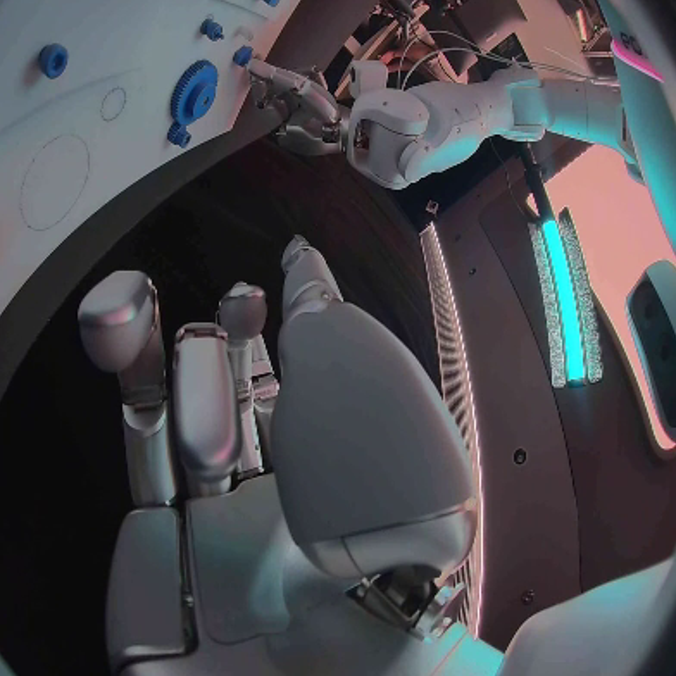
> Give me the depth of pixel (442, 250). Roughly is fine.
2.1 m.
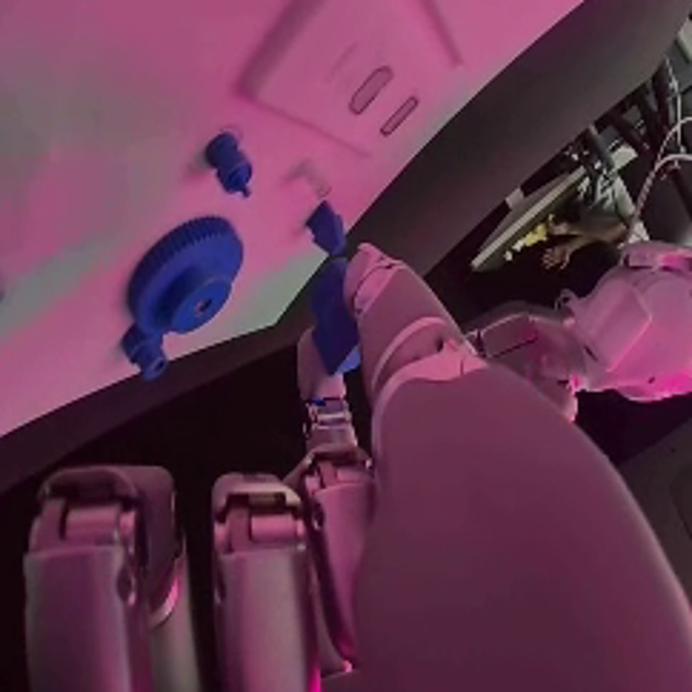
> Give me the depth of pixel (513, 32). Roughly is fine.
0.2 m.
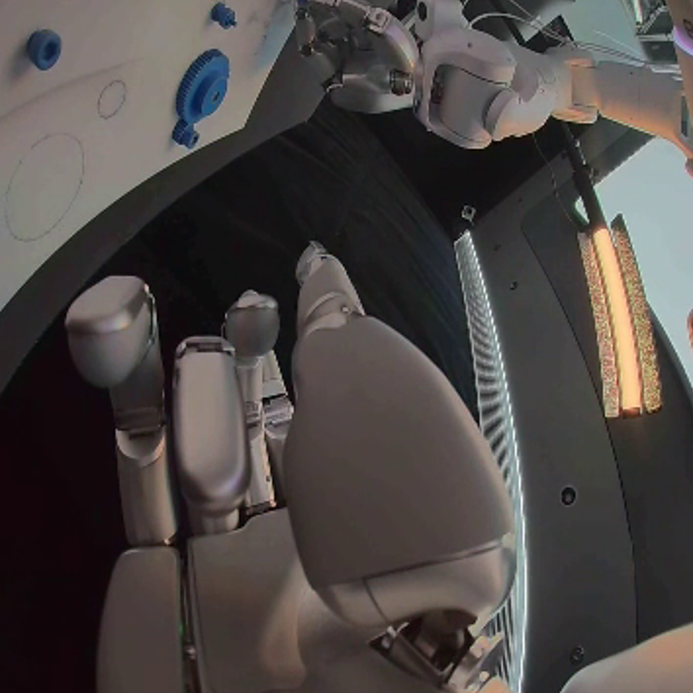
> Give me the depth of pixel (290, 112). Roughly is fine.
0.5 m.
